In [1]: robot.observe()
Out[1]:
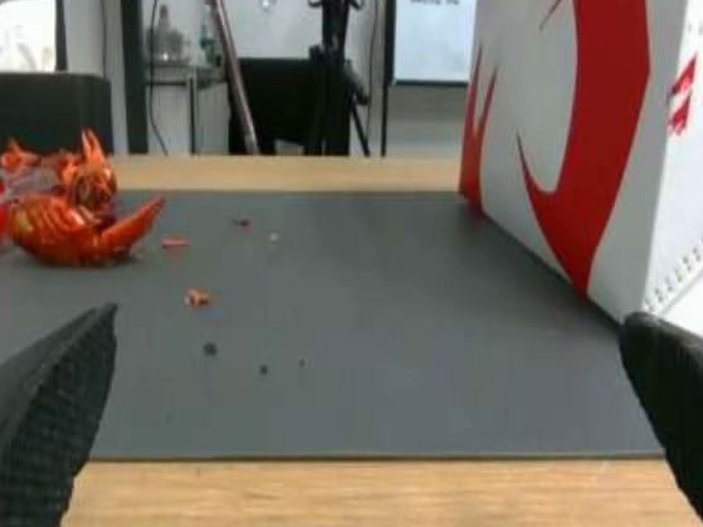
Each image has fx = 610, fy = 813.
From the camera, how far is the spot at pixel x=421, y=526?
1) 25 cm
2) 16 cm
2
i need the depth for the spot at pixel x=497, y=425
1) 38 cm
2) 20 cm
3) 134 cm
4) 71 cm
2
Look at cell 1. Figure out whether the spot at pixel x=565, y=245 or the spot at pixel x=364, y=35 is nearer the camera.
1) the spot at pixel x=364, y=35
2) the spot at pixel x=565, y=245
2
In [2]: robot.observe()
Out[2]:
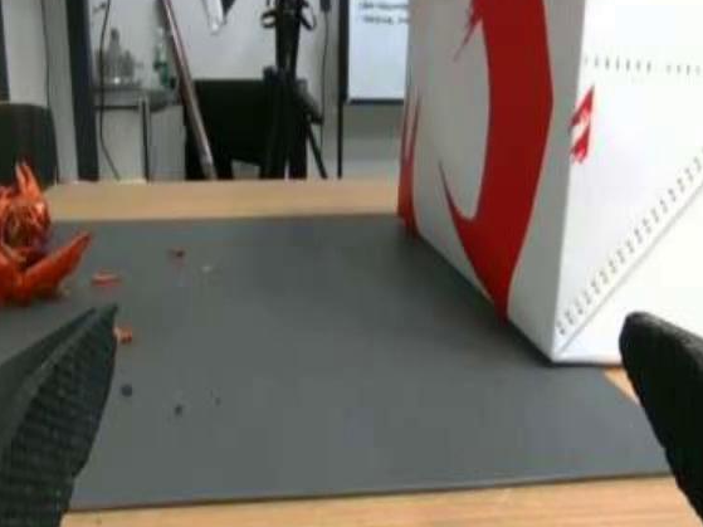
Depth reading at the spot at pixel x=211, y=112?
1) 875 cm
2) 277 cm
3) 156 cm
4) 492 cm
2
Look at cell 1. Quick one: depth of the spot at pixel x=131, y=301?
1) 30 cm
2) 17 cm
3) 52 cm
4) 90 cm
1
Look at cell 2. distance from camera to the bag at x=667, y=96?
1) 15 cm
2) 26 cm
2
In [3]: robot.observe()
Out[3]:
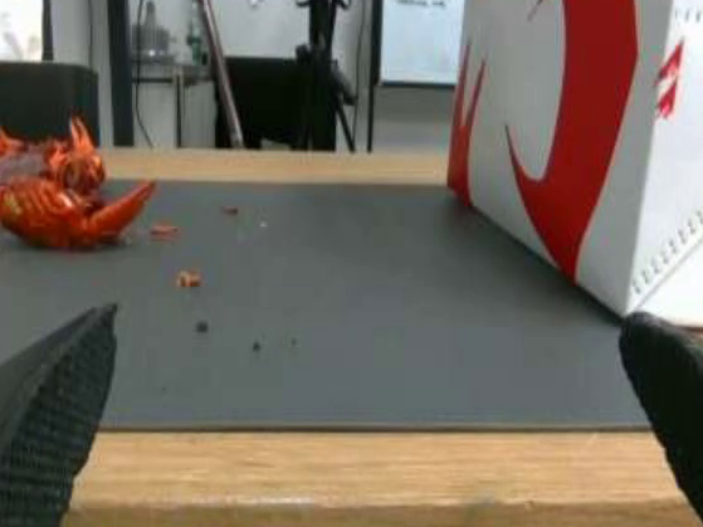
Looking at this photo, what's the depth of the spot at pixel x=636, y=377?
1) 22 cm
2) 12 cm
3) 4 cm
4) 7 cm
2
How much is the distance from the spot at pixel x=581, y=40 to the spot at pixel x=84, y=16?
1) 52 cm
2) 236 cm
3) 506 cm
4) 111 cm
4
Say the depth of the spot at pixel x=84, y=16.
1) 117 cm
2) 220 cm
1
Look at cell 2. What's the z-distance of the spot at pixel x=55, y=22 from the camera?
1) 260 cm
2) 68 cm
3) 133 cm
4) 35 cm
3
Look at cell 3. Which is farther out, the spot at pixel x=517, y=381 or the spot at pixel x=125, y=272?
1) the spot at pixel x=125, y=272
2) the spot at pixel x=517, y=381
1
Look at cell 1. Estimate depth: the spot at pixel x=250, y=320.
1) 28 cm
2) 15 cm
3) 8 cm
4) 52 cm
1
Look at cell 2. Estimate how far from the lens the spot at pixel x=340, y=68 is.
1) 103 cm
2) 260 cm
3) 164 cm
2
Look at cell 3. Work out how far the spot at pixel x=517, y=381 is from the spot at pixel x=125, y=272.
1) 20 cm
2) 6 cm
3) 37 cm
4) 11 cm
1
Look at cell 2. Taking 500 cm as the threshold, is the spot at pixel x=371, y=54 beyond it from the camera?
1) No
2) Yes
1
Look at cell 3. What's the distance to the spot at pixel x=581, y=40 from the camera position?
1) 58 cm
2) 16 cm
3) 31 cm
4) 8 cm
3
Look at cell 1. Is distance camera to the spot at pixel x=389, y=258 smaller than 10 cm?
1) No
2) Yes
1
